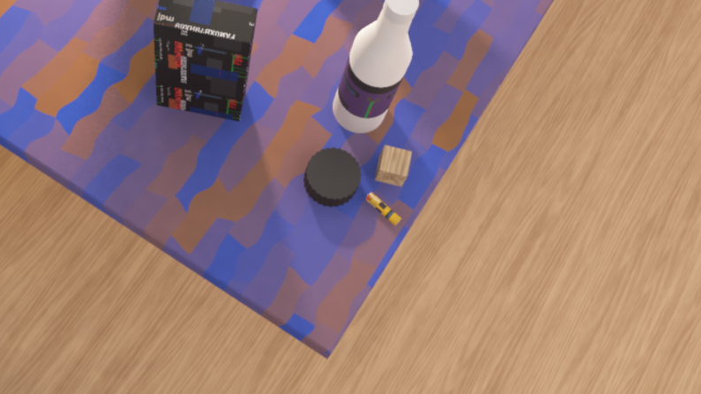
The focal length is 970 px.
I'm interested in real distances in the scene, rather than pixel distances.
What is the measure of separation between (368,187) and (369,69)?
160 millimetres

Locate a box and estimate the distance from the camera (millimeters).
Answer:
(202,54), 940 millimeters

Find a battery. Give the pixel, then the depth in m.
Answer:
(383, 208), 1.053 m

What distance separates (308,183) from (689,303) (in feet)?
3.43

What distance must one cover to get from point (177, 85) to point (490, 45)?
1.256 feet

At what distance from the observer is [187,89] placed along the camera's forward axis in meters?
1.01

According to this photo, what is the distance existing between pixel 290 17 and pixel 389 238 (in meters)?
0.29

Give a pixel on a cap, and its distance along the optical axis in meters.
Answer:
[332, 177], 1.040 meters

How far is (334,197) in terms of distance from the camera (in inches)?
40.64

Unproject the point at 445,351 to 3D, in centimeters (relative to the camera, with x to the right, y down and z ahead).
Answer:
(16.4, 27.0, 170.0)

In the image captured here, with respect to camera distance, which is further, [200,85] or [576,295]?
[576,295]

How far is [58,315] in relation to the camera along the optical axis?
5.285 ft

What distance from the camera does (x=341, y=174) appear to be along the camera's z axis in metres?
1.04

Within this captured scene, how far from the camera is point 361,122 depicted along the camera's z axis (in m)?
1.06

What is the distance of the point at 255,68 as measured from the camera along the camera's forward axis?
109.7 centimetres

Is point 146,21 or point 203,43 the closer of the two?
point 203,43

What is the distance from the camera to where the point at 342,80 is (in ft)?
3.37

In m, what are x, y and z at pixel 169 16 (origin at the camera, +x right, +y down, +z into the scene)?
(-0.168, -0.168, 0.903)

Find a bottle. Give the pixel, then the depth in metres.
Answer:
(376, 65), 0.952 metres

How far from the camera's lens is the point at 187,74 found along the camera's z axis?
984 mm

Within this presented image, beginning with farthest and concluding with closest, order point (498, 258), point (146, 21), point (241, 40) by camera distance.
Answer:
point (498, 258), point (146, 21), point (241, 40)
